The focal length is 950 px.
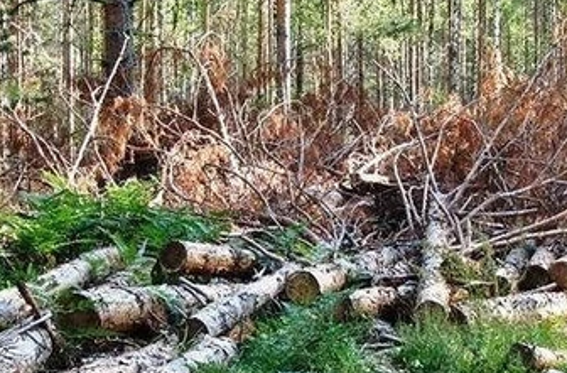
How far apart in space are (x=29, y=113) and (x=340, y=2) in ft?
45.7

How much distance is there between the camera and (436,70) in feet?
128

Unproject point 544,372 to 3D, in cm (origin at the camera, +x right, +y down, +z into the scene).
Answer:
(158, 112, 576)

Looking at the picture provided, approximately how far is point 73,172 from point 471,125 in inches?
171

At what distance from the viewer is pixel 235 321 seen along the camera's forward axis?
5987 mm

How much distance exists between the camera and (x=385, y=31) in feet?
83.6

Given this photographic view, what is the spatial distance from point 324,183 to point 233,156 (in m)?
1.39

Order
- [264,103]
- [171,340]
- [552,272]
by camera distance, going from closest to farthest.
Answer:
1. [171,340]
2. [552,272]
3. [264,103]

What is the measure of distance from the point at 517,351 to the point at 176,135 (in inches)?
224

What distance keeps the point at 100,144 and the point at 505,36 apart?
126 feet

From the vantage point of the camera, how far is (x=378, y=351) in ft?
20.2

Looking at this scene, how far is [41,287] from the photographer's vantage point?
18.4 ft

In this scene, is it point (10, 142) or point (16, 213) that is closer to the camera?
point (16, 213)

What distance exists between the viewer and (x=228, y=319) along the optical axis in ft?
19.3

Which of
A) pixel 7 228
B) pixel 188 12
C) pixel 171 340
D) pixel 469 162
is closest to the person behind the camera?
pixel 171 340

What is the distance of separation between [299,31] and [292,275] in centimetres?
2003

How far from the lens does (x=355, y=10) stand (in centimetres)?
2539

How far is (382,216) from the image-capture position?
9391 millimetres

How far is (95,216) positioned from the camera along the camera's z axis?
7182 mm

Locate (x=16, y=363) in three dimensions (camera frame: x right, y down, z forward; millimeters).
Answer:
(-1298, 860, 4592)

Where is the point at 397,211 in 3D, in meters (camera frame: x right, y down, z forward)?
(1.13, 0.25, 9.42)

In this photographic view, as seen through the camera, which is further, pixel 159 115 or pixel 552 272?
pixel 159 115

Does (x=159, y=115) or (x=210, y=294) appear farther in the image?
(x=159, y=115)
